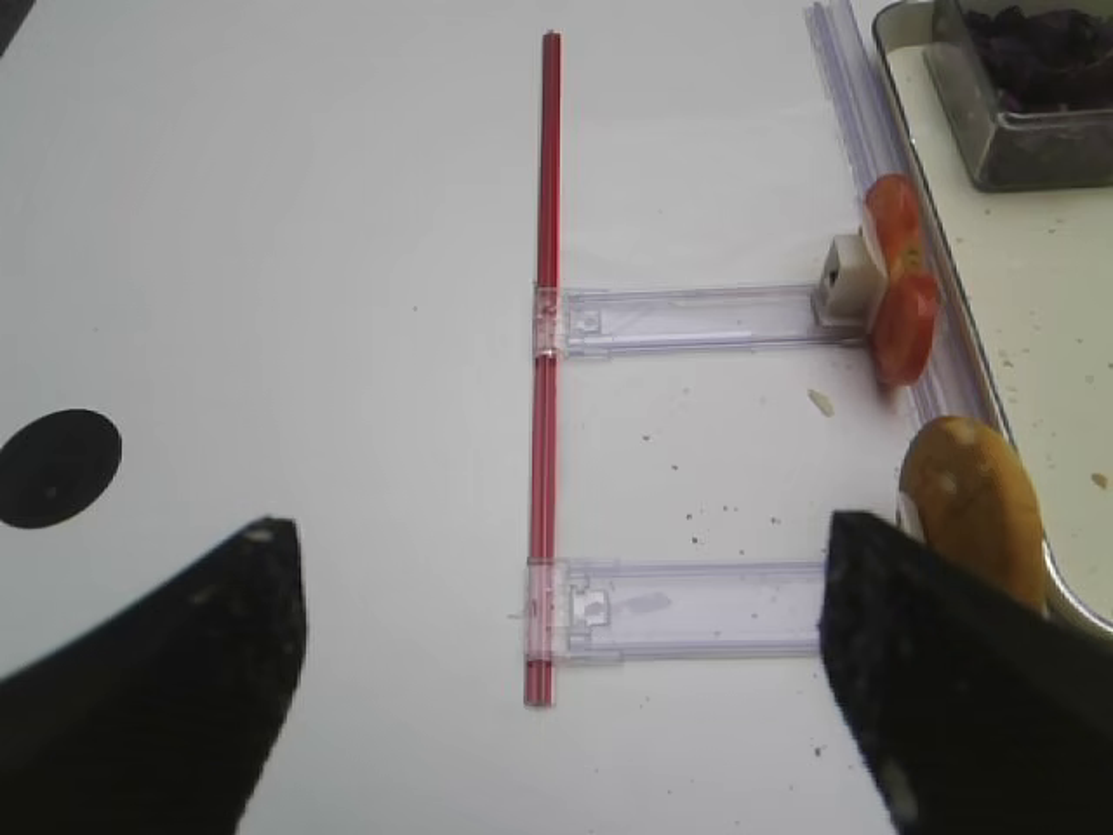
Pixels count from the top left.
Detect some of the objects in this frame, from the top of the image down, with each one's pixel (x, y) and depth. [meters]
1. dark purple food: [1053, 61], 0.431 m
2. clear plastic strip: [873, 141], 0.461 m
3. clear plastic container: [1002, 146], 0.413 m
4. metal-rimmed tray: [1006, 261], 0.408 m
5. clear plastic strip: [571, 324], 0.411 m
6. black round disc: [56, 465], 0.392 m
7. brown oval bread: [976, 503], 0.256 m
8. clear plastic strip: [592, 611], 0.332 m
9. red rod: [538, 674], 0.321 m

